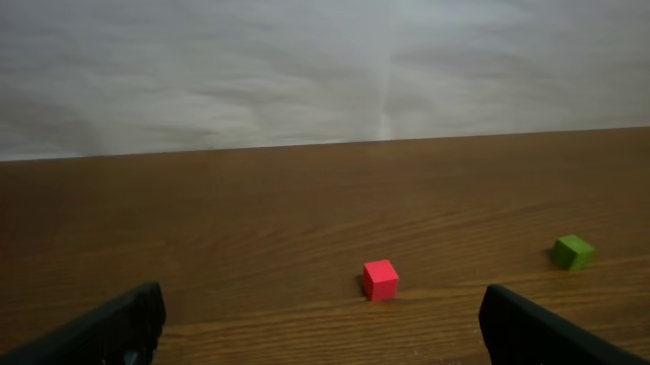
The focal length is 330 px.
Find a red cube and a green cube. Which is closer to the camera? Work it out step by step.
Red cube: at (381, 281), depth ≈ 30.8 cm
Green cube: at (574, 251), depth ≈ 35.2 cm
Compare the depths: 30.8 < 35.2
Closer to the camera: red cube
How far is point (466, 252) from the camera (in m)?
0.384
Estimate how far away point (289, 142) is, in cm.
65.1
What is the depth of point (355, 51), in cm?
58.7
